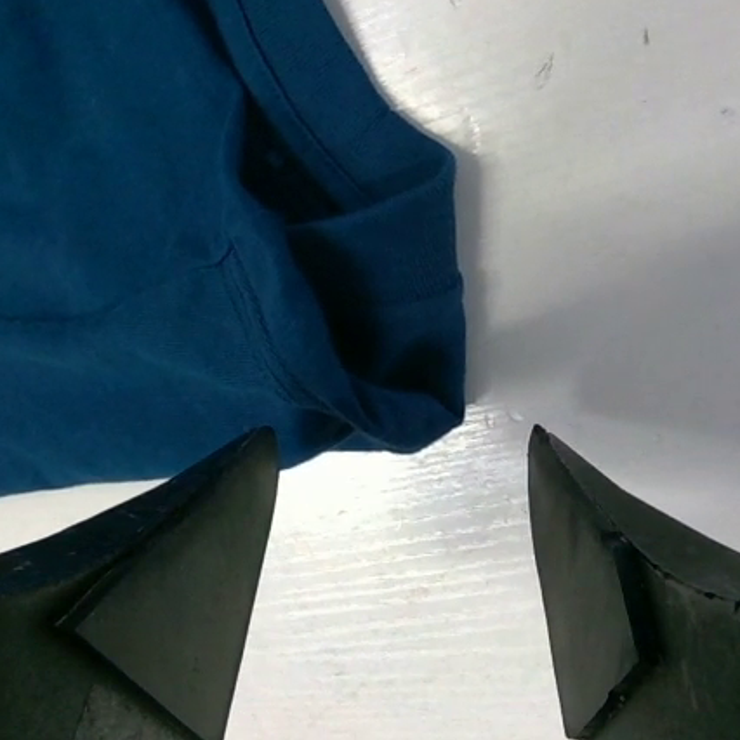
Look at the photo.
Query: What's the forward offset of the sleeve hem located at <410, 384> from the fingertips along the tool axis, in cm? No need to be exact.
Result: Around 2 centimetres to go.
